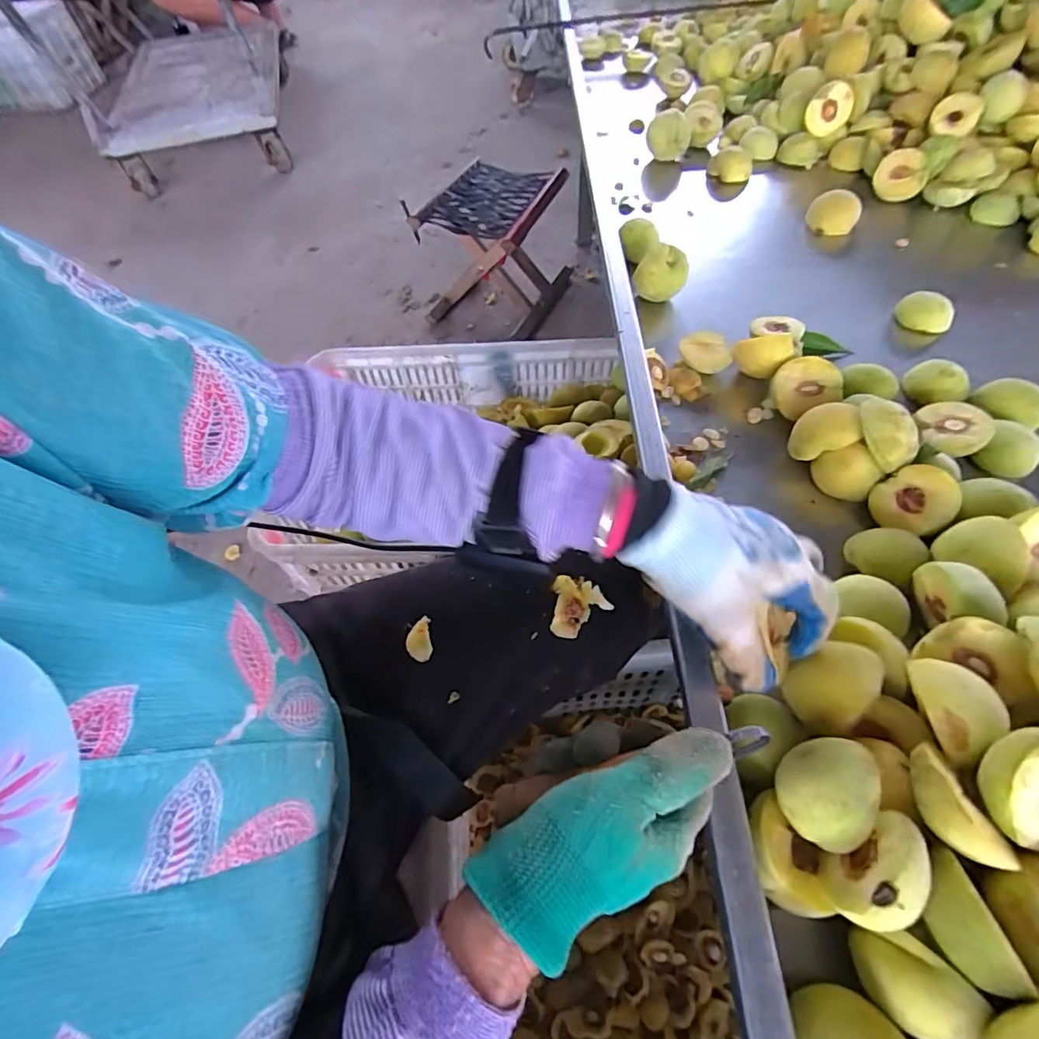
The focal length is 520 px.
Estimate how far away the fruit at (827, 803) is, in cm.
27.6
